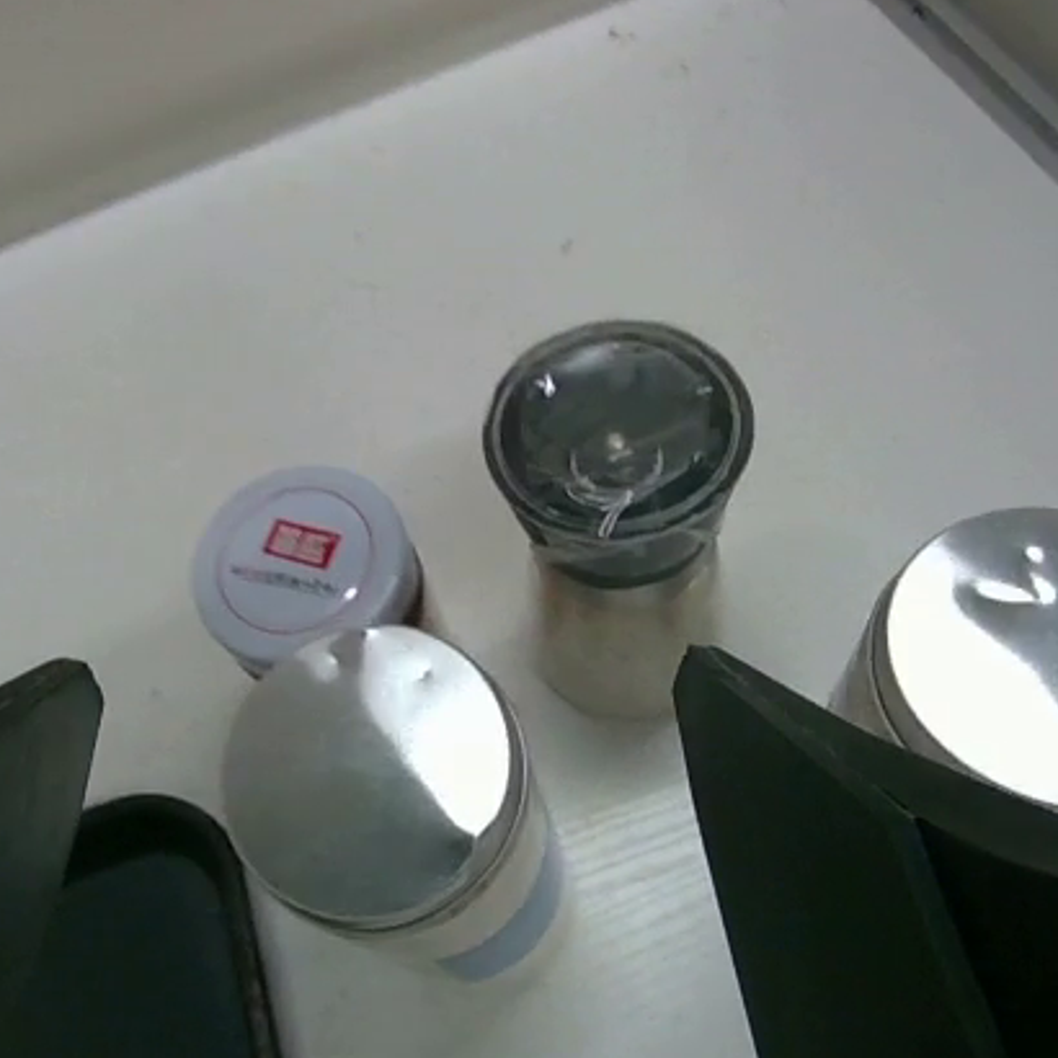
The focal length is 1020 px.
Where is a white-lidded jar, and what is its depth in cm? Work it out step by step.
Location: (305, 556)
Edge pixels: (196, 599), (403, 525)
Size in the image = √((403 - 196)² + (599 - 525)²) = 220 px
Physical size ≈ 6.0 cm
Depth = focal length × physical size / size in the image = 1020 × 6.0 / 220 = 27.8 cm
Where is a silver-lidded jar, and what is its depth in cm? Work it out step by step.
Location: (380, 801)
Edge pixels: (354, 937), (458, 651)
Size in the image = √((458 - 354)² + (937 - 651)²) = 304 px
Physical size ≈ 5.6 cm
Depth = focal length × physical size / size in the image = 1020 × 5.6 / 304 = 18.8 cm
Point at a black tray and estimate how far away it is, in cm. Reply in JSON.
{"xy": [145, 1051], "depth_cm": 31.4}
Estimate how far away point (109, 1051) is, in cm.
31.6
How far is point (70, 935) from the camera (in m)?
0.336
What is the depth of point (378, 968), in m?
0.314
